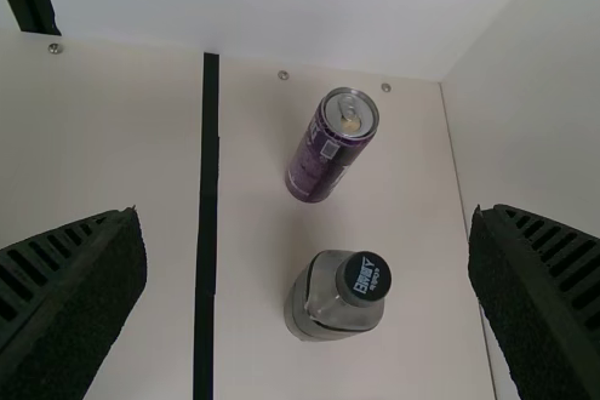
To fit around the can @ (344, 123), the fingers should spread 0.051 m.
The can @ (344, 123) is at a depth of 0.420 m.
